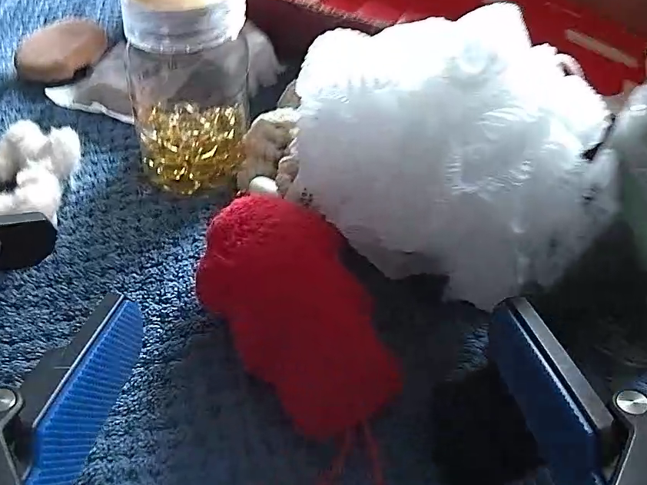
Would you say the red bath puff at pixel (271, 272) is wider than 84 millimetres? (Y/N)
N
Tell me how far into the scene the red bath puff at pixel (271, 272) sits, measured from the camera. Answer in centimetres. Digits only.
12.5
